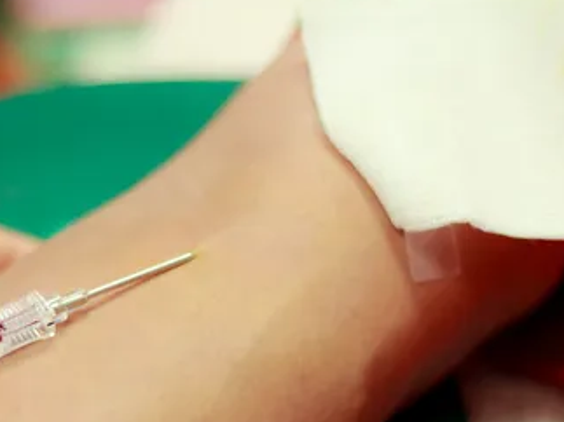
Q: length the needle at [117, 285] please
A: 3 cm
